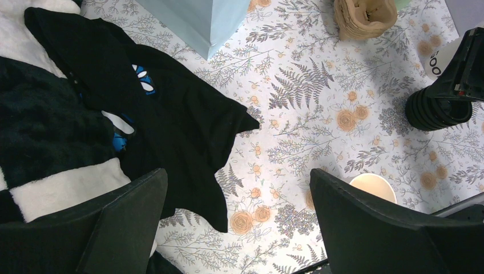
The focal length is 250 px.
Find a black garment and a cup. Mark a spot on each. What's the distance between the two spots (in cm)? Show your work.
Black garment: at (190, 121), depth: about 41.3 cm
Cup: at (368, 182), depth: about 38.2 cm
Difference across the image: about 30.1 cm
Depth difference = 41.3 - 38.2 = 3.1 cm
Straight-line distance = sqrt(difference across the image^2 + depth difference^2) = sqrt(30.1^2 + 3.1^2) = 30.3 cm
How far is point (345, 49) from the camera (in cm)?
52.7
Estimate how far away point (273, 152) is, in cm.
46.3
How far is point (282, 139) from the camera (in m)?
0.471
